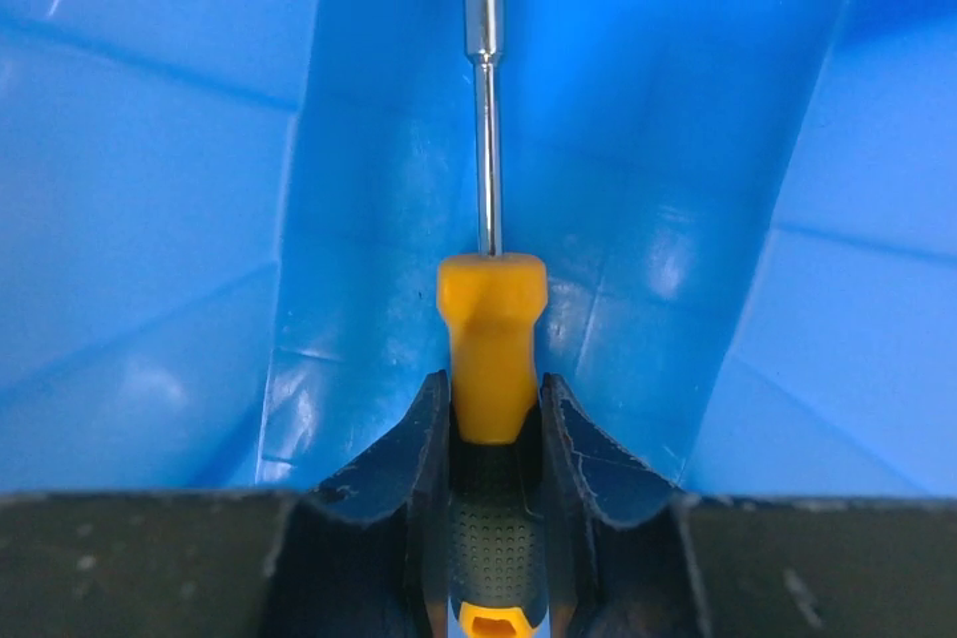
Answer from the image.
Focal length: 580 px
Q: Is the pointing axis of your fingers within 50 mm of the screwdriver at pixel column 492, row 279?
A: yes
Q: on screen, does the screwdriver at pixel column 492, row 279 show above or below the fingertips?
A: above
